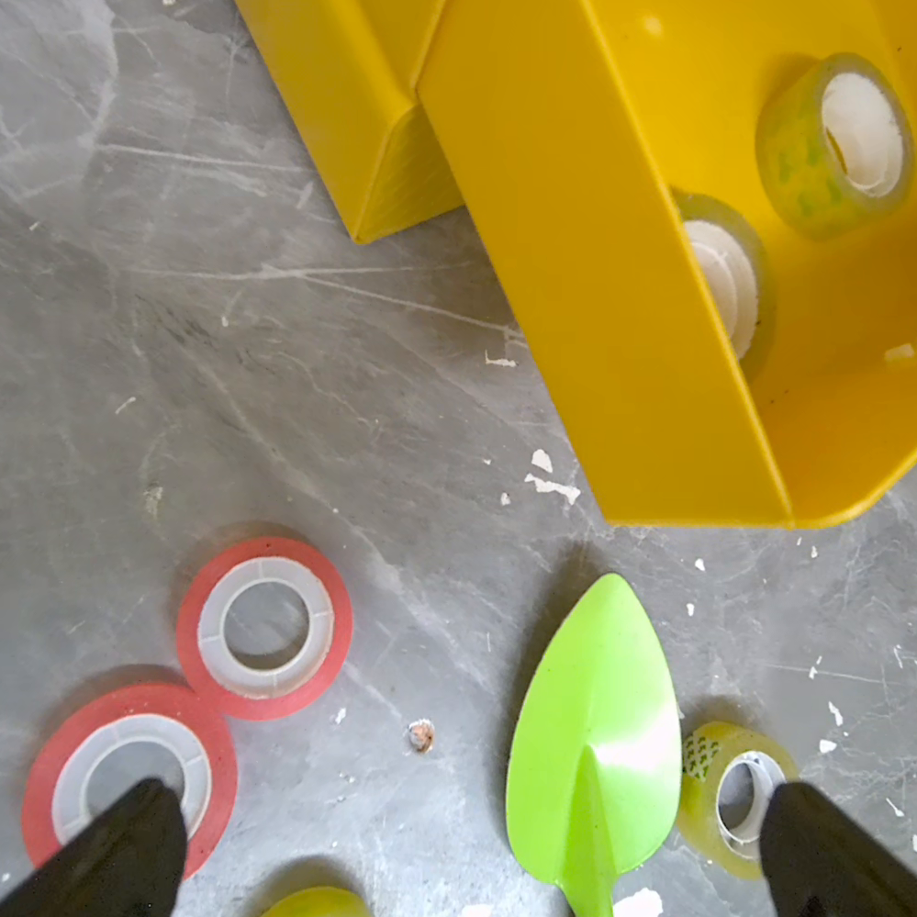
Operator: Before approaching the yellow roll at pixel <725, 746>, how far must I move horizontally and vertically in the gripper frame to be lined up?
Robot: right: 9.8 centimetres; down: 10.3 centimetres
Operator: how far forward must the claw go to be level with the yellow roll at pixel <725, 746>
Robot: 9.9 centimetres
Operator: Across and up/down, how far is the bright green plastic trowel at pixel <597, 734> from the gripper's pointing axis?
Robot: right: 5.0 centimetres; down: 9.7 centimetres
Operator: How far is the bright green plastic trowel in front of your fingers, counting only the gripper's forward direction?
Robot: 9.9 centimetres
